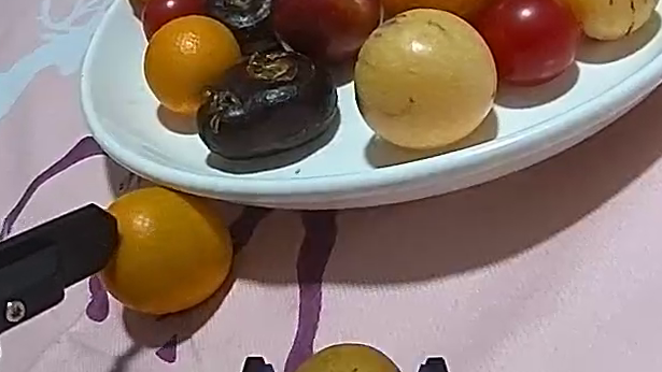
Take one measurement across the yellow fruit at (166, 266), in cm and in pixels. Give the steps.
True span: about 3.4 cm
Opposite edges: (162, 314), (174, 192)
Apparent span = sqrt((174 - 162)^2 + (314 - 192)^2) = 123 px
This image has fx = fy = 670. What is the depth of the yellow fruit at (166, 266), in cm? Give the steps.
Depth = focal length * true span / apparent span = 670 * 3.4 / 123 = 18.5 cm
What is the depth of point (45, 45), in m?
0.357
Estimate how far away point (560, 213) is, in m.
0.174
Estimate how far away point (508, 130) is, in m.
0.191
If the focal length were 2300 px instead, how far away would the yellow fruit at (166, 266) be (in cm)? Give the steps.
Depth = focal length * true span / apparent span = 2300 * 3.4 / 123 = 63.6 cm
